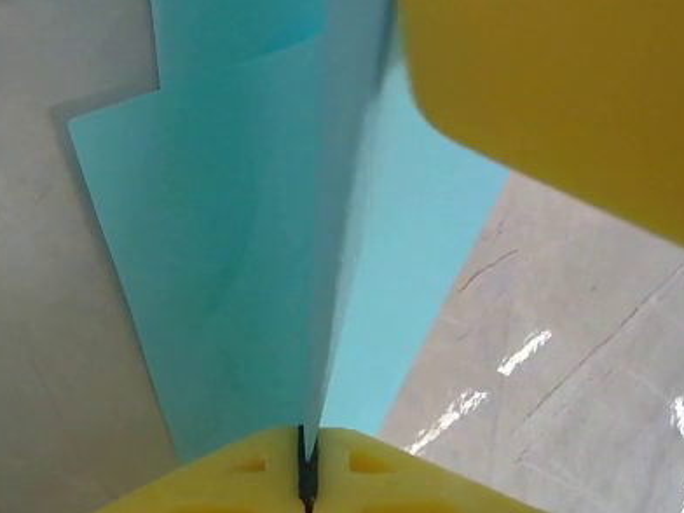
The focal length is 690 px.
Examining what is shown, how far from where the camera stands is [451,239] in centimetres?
12.9

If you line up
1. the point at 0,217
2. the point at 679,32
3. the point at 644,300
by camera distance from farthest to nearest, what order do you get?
the point at 644,300 > the point at 0,217 > the point at 679,32

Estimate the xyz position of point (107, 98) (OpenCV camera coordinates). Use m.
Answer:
(-0.029, -0.019, 0.082)

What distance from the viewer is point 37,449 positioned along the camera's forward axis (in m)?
0.083

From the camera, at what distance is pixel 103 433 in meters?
0.089

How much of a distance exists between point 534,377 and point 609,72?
12.4 cm

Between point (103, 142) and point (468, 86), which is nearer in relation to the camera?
point (468, 86)

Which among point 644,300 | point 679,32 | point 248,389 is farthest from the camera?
point 644,300

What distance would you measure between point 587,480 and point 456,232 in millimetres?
84

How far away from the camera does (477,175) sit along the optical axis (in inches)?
5.12

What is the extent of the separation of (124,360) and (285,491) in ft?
0.096

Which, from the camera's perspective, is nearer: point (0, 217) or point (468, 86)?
point (468, 86)

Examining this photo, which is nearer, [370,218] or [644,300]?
[370,218]

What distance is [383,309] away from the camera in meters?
0.120

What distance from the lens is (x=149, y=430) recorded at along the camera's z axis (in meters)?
0.093

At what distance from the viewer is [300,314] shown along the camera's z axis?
10.4 cm

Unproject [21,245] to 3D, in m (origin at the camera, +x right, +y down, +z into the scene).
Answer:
(-0.037, -0.001, 0.078)

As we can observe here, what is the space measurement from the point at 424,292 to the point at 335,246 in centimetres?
2.9

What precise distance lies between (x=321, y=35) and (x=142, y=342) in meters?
0.051

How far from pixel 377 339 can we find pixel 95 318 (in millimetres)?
51

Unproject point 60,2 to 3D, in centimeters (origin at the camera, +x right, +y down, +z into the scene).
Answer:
(-3.3, -3.0, 7.7)

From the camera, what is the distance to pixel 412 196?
0.395ft

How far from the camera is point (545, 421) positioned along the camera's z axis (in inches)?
6.24
